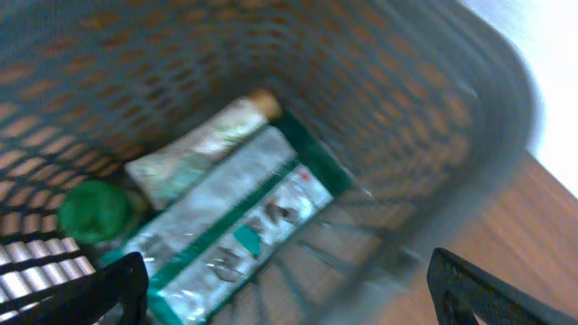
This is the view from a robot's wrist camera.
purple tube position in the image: no purple tube in this image
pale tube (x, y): 195,148
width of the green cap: 6.9 cm
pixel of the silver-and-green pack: 234,225
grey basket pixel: 407,107
